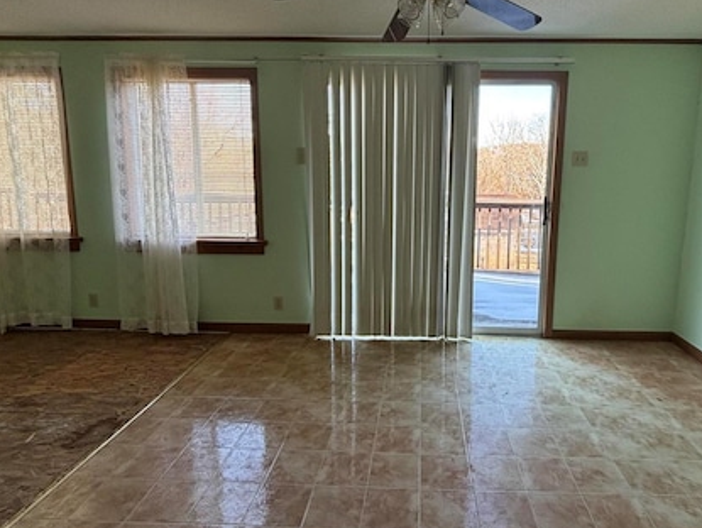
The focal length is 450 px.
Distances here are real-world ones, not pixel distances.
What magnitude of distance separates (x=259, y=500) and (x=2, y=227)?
335 centimetres

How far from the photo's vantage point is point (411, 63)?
3.21 m

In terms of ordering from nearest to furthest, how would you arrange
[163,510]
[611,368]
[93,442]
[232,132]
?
[163,510] < [93,442] < [611,368] < [232,132]

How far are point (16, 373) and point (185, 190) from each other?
1.63 m

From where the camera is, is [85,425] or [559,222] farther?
[559,222]

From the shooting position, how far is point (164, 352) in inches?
144

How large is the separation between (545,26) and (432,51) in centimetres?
83

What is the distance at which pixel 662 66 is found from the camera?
2.97 metres

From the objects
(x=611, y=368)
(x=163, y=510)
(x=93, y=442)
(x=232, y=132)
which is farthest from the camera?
(x=232, y=132)

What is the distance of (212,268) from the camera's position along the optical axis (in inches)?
154

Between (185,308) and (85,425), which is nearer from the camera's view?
(85,425)

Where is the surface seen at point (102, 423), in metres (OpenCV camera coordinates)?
(-1.31, 0.85, 2.73)

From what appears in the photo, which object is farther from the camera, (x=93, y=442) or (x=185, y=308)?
(x=185, y=308)

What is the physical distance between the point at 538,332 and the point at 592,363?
560mm

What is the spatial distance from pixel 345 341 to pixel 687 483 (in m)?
2.42

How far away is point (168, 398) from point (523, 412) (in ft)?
6.94

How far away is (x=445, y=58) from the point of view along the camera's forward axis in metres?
3.18

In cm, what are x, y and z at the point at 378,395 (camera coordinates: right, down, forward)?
(19, 80, 284)

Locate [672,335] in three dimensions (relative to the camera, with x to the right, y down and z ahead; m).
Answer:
(2.63, 0.59, 3.36)

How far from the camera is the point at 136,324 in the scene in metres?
4.07

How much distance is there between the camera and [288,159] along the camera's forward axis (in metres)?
3.61

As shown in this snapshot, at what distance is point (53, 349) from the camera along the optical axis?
3808mm

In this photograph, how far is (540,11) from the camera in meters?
2.52
